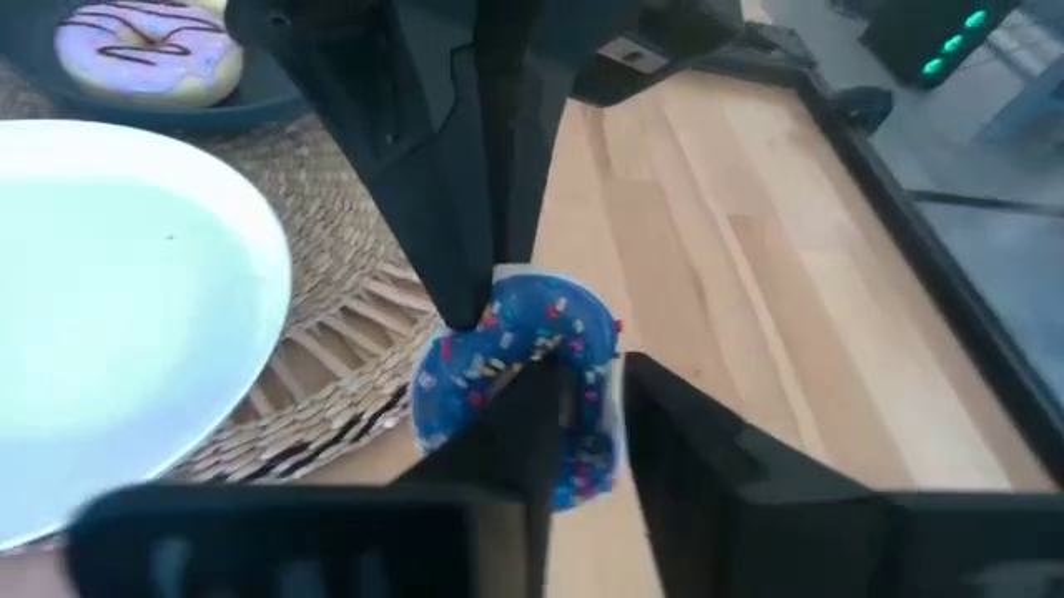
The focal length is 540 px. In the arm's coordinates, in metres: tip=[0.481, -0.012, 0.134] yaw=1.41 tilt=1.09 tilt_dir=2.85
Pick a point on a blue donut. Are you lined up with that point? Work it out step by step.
Blue donut: pixel (494, 344)
Where the gripper would land if lowered straight down: (582, 389)
Gap right in the picture ≈ -0.019 m
Gap up in the picture ≈ 0.004 m
Picture right, in the arm's axes = (cos(yaw), sin(yaw)) = (cos(1.41), sin(1.41)) = (0.160, 0.987)
Picture up, in the arm's axes = (-sin(yaw), cos(yaw)) = (-0.987, 0.160)
Move = gap right * picture right + gap up * picture up = -0.019 * (0.160, 0.987) + 0.004 * (-0.987, 0.160) = (-0.007, -0.018) m
Target = tip + move = (0.481, -0.012) + (-0.007, -0.018) = (0.474, -0.030) m
Distance to move = sqrt((-0.007)^2 + (-0.018)^2) = 0.019 m
Lined up (within 0.02 m)? 0.019 < 0.02, so yes
